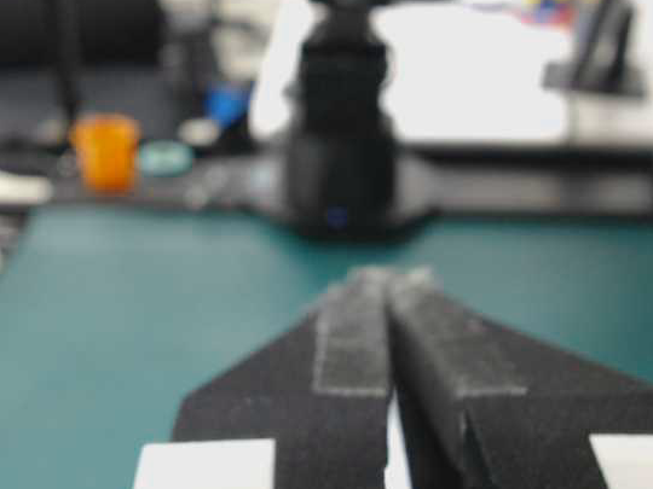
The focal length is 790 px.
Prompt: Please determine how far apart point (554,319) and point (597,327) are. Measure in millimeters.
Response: Roughly 36 mm.

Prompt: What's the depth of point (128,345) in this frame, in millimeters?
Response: Roughly 626 mm.

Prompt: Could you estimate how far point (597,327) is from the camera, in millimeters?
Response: Roughly 664 mm.

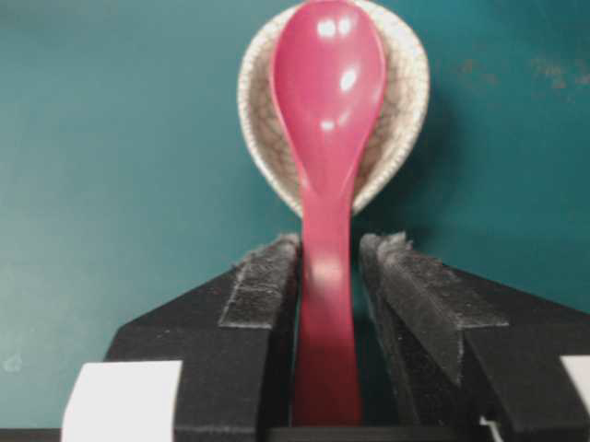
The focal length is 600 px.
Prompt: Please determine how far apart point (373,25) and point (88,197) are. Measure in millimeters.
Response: Roughly 115 mm.

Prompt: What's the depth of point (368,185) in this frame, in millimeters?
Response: Roughly 184 mm.

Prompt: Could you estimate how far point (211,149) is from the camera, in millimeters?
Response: Roughly 220 mm.

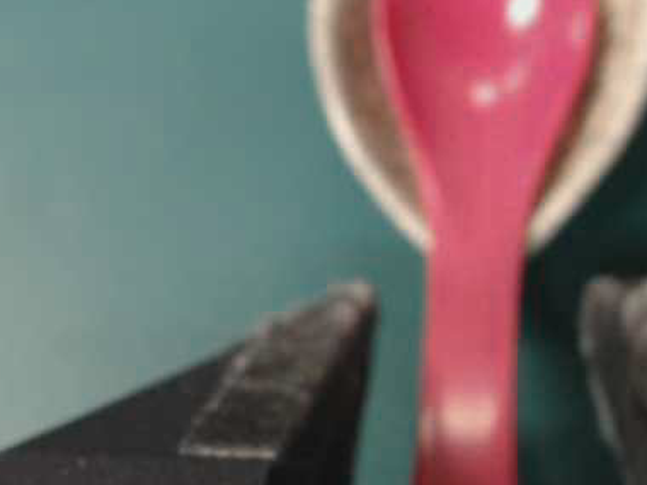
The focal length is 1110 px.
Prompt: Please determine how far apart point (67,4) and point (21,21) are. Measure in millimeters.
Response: Roughly 10 mm.

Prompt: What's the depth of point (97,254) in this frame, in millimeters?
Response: Roughly 216 mm.

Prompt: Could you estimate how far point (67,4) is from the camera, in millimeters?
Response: Roughly 244 mm.

